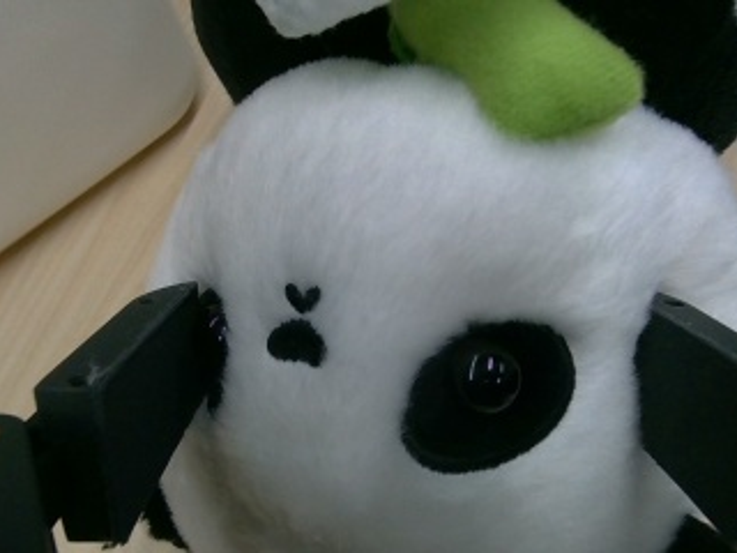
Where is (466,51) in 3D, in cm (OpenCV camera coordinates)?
(1.6, -3.6, 8.0)

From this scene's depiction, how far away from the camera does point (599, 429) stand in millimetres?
77

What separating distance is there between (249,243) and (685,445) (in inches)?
2.76

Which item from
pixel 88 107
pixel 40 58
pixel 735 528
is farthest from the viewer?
pixel 88 107

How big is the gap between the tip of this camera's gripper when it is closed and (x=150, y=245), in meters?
0.13

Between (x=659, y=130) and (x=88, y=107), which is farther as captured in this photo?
(x=88, y=107)

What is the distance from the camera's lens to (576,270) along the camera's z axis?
2.93 inches

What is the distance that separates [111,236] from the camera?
7.95 inches

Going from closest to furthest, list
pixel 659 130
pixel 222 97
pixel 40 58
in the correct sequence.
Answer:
pixel 659 130
pixel 40 58
pixel 222 97

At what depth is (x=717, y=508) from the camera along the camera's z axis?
0.216 ft

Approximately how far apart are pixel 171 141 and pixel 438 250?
18.1 cm

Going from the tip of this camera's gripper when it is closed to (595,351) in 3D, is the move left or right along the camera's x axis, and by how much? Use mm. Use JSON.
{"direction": "right", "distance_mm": 27}

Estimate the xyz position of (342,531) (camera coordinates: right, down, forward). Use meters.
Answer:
(-0.005, 0.044, 0.086)

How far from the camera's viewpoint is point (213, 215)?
0.274ft

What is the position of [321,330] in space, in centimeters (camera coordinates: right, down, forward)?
(-0.7, 0.8, 7.5)

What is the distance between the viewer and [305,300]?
7.6cm

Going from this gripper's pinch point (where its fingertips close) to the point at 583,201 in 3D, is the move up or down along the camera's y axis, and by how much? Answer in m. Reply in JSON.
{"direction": "up", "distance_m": 0.019}

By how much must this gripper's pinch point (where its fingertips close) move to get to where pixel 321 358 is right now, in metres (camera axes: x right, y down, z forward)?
(-0.014, 0.005, -0.038)

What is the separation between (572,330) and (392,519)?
40mm

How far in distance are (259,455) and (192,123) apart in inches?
7.10

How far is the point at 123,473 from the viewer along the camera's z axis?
0.204 ft

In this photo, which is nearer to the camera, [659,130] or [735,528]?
[735,528]

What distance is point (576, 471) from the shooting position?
7.7cm

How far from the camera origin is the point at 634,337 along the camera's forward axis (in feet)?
0.26

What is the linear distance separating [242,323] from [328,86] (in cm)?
4.3

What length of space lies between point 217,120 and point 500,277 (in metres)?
0.18
